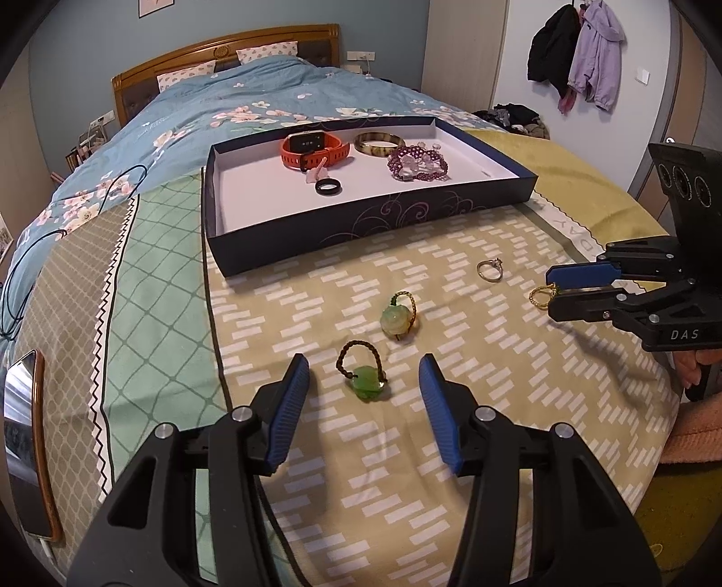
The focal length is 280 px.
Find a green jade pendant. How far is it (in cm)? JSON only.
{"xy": [367, 386], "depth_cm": 11.8}
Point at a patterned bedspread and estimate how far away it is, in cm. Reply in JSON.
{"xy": [131, 331], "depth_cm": 12.9}
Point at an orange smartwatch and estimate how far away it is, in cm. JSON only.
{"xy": [304, 145], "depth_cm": 27.6}
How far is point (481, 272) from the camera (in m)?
0.177
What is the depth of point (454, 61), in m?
1.647
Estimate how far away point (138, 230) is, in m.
0.195
